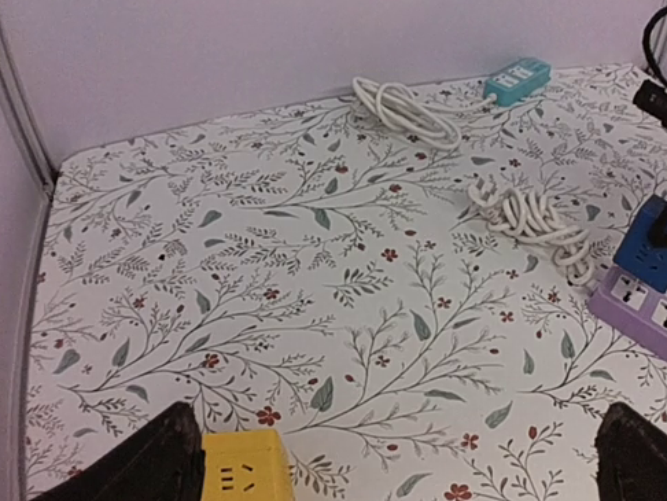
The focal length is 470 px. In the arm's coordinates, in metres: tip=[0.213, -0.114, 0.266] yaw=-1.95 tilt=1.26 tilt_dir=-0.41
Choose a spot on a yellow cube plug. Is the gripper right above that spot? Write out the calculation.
Yellow cube plug: pixel (247, 482)
Going straight down, the gripper lands: below the picture
Error right in the picture ≈ -0.081 m
Error up in the picture ≈ 0.029 m
Picture right, in the arm's axes = (cos(yaw), sin(yaw)) = (cos(-1.95), sin(-1.95)) = (-0.370, -0.929)
Picture up, in the arm's axes = (-sin(yaw), cos(yaw)) = (0.929, -0.370)
Move = error right × picture right + error up × picture up = -0.081 × (-0.370, -0.929) + 0.029 × (0.929, -0.370) = (0.057, 0.065) m
Goal = tip + move = (0.213, -0.114) + (0.057, 0.065) = (0.270, -0.049) m
Distance to move = √(0.057² + 0.065²) = 0.086 m
Lined up (within 0.02 m)? 0.086 ≥ 0.02, so no
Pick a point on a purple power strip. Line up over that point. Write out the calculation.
Purple power strip: pixel (641, 313)
Going straight down, the gripper lands: below the picture
Error right in the picture ≈ 0.253 m
Error up in the picture ≈ 0.186 m
Picture right, in the arm's axes = (cos(yaw), sin(yaw)) = (cos(-1.95), sin(-1.95)) = (-0.370, -0.929)
Picture up, in the arm's axes = (-sin(yaw), cos(yaw)) = (0.929, -0.370)
Move = error right × picture right + error up × picture up = 0.253 × (-0.370, -0.929) + 0.186 × (0.929, -0.370) = (0.079, -0.304) m
Goal = tip + move = (0.213, -0.114) + (0.079, -0.304) = (0.292, -0.418) m
Distance to move = √(0.079² + (-0.304)²) = 0.314 m
Lined up already (within 0.02 m)? 0.314 ≥ 0.02, so no
